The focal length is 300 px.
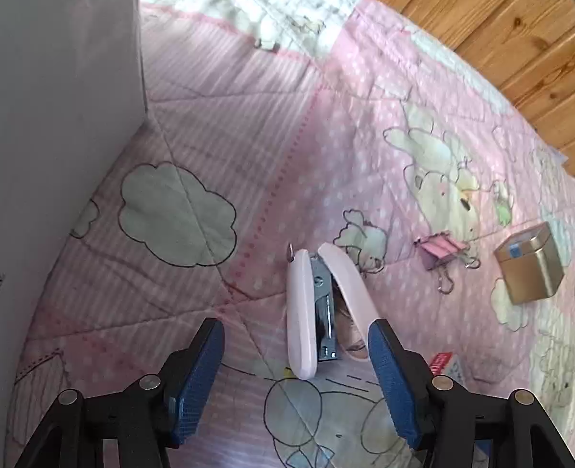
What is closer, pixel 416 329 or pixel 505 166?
pixel 416 329

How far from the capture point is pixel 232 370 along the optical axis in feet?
0.40

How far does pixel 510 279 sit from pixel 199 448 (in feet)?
0.81

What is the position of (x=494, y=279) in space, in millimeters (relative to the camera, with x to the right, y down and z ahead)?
(166, 34, 193)

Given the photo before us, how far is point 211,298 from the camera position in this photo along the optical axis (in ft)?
0.42

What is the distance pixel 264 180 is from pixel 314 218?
0.108 ft

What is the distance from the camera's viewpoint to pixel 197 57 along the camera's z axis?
0.17m

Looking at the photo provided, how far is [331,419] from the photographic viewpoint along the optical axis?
0.418 ft

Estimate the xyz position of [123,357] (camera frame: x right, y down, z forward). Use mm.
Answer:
(-73, 54, 109)

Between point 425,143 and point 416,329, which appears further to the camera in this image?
point 425,143

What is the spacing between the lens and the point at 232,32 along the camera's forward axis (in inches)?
7.24

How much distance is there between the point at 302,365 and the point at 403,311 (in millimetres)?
74

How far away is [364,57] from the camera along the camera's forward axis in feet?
0.72

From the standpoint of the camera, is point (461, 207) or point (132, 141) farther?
point (461, 207)

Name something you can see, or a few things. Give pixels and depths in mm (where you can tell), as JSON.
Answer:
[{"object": "gold tin", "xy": [530, 265], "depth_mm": 172}, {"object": "white carton", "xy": [21, 160]}, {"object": "pink binder clip", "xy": [443, 252], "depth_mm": 167}, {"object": "pink stapler", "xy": [316, 309], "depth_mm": 128}]

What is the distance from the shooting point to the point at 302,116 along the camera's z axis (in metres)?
0.18

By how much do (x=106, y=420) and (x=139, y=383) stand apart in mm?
17

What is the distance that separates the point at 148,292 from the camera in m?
0.12
